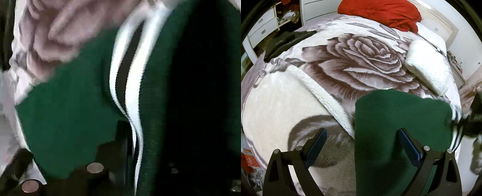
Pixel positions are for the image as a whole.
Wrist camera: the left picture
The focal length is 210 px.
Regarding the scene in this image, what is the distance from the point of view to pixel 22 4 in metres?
0.534

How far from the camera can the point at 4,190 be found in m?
0.178

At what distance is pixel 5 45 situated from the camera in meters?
0.649

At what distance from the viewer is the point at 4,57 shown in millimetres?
671

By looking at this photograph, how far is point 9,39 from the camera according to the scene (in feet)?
2.102

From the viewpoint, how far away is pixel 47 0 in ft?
1.313

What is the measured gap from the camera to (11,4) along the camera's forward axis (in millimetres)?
590

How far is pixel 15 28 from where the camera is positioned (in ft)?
2.008

